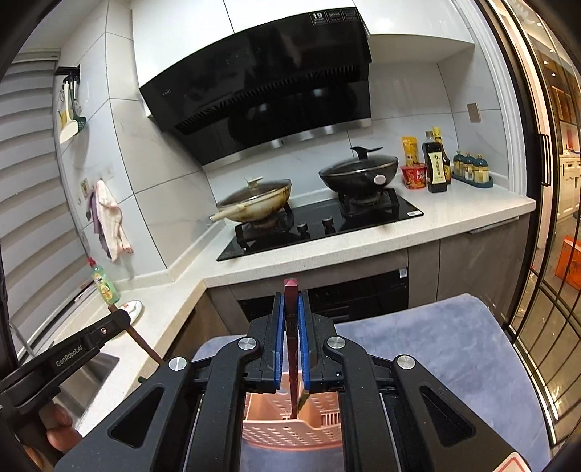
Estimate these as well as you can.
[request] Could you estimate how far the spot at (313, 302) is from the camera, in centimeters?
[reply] 73.8 centimeters.
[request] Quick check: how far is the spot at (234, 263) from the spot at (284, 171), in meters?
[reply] 0.597 meters.
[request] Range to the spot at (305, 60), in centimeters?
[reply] 60.6 centimeters.
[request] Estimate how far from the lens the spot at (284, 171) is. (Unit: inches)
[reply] 44.3 inches.
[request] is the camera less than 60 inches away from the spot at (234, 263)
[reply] Yes.
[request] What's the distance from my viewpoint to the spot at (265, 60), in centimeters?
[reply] 60.0 centimeters.
